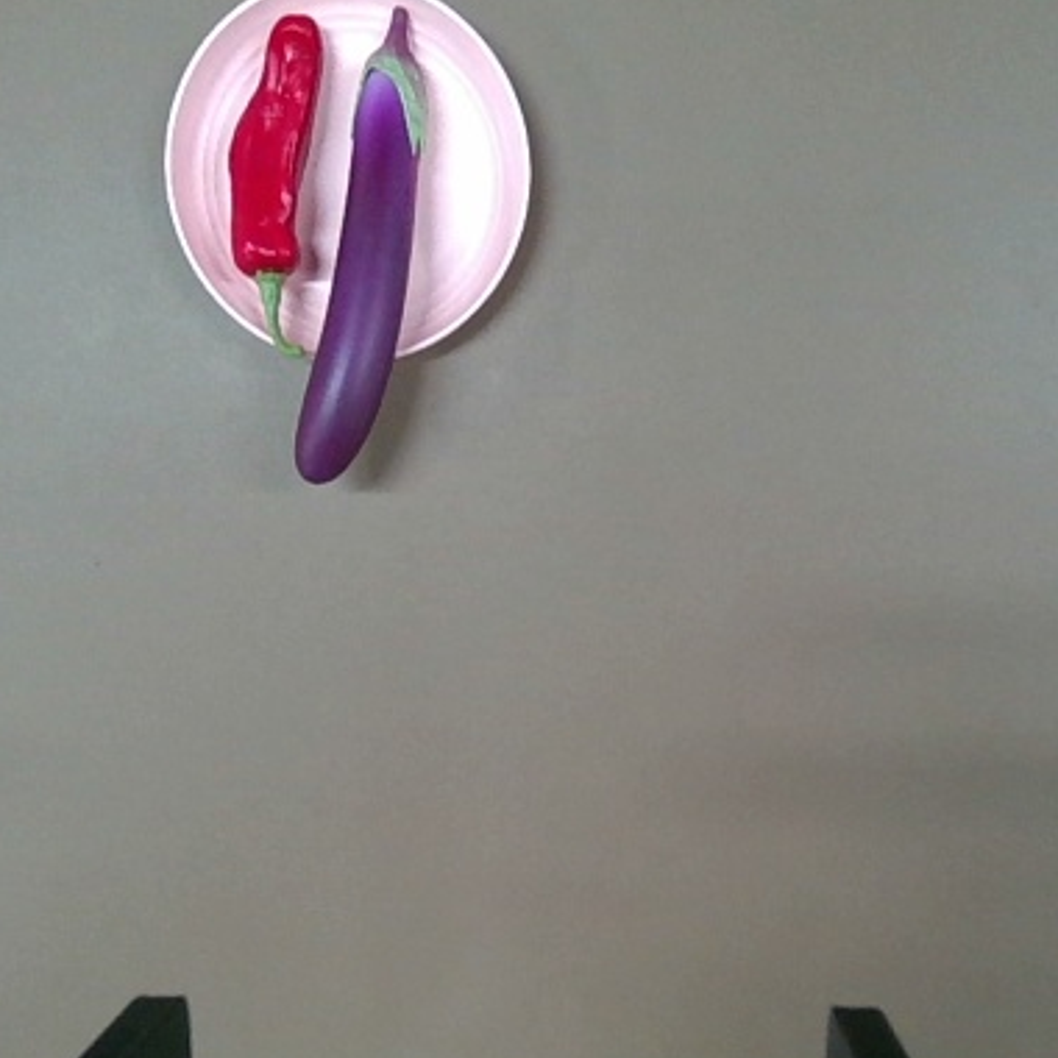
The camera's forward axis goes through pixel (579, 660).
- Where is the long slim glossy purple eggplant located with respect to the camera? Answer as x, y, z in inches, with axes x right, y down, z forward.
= (-4.5, -6.3, 21.9)
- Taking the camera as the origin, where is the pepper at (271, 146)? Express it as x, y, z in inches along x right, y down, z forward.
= (-6.4, -10.7, 22.3)
